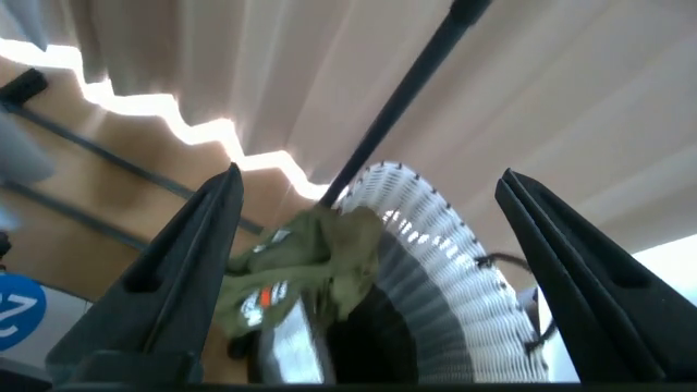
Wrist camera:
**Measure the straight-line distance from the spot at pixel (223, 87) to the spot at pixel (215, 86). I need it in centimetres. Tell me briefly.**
Looks like 2.0cm.

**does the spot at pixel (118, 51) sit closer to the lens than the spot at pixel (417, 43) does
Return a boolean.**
false

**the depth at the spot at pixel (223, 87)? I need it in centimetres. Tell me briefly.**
The camera is 77.3cm from the spot at pixel (223, 87).

